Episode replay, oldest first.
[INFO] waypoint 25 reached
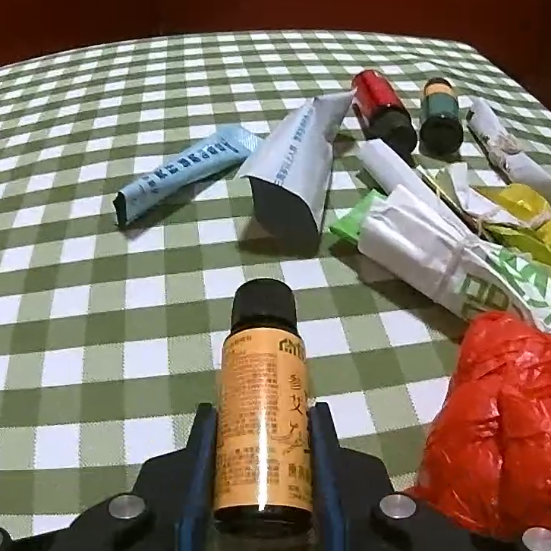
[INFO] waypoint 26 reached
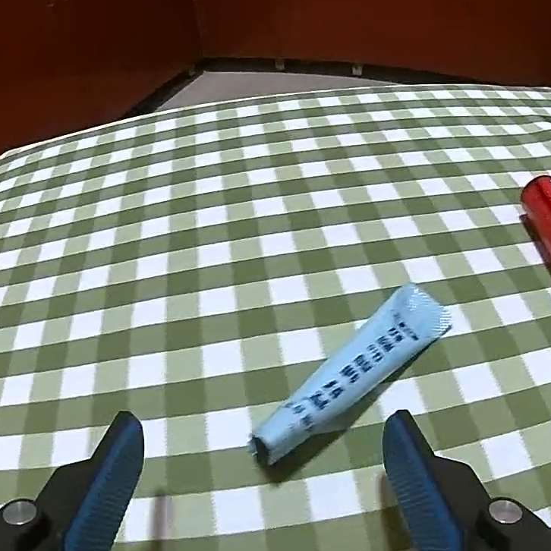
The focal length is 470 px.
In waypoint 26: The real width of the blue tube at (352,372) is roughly 17 mm.
